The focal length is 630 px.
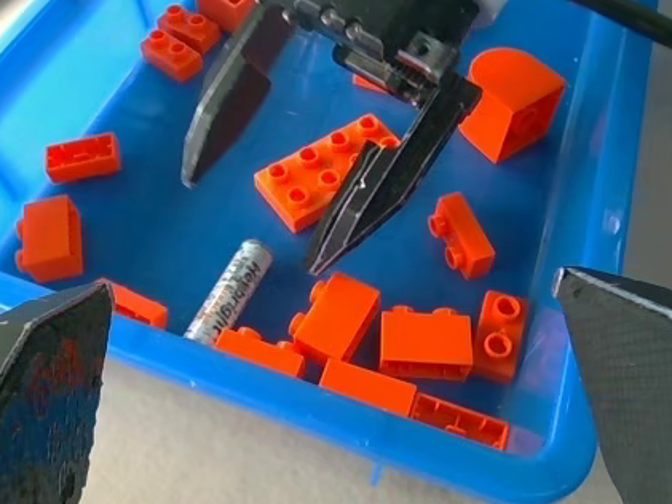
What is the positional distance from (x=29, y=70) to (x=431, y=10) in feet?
0.50

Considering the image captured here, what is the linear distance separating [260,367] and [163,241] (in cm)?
10.3

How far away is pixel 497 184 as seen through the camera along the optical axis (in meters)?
0.26

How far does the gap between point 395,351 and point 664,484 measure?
0.13 metres

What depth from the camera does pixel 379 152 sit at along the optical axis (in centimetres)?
20.9

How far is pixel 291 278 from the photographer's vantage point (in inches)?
9.18

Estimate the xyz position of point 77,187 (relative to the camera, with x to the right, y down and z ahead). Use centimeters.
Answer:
(-10.9, -2.7, 25.7)

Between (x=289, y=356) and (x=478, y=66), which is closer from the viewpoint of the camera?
(x=289, y=356)

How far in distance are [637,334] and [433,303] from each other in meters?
0.14

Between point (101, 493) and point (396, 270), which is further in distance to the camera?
point (396, 270)

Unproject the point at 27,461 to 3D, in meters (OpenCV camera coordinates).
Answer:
(-0.034, 0.023, 0.065)

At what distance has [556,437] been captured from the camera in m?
0.15

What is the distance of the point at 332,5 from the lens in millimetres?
186

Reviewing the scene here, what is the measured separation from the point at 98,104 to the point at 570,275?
236 mm

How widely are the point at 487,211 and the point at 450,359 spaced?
0.234ft

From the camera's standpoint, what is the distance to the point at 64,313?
78mm

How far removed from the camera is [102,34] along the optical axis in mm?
270

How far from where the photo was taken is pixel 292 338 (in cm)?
22.0

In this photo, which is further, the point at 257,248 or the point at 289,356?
the point at 257,248

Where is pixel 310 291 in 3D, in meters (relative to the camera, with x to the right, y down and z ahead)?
(-0.009, 0.015, 0.230)

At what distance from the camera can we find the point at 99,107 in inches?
10.93
